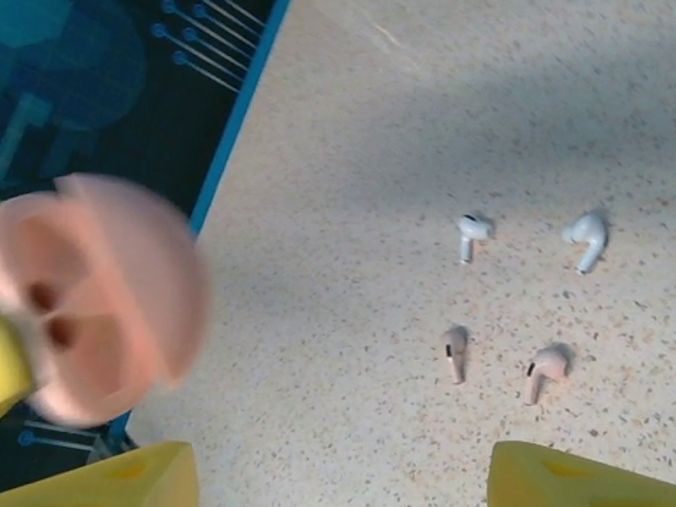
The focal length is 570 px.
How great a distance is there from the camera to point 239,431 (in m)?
0.503

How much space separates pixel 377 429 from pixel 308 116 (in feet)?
1.193

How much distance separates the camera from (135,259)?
0.108m

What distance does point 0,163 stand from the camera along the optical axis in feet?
2.183

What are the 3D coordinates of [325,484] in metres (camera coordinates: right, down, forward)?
(-0.009, 0.163, 0.397)

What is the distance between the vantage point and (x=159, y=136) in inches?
30.38

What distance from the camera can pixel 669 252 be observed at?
27.6 centimetres

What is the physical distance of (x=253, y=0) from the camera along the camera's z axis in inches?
32.89

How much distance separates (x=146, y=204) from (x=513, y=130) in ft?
1.052

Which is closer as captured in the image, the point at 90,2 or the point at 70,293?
the point at 70,293

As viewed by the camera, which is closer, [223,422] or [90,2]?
[223,422]

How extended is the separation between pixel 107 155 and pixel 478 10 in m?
0.503

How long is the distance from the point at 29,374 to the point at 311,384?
0.352 meters

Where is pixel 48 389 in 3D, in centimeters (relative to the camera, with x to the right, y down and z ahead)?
(-5.7, 2.7, 11.0)

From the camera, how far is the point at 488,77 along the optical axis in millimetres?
421

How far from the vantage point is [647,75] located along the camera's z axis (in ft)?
1.052

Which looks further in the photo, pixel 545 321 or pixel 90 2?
pixel 90 2

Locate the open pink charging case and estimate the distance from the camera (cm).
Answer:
(85, 298), 11.3 cm
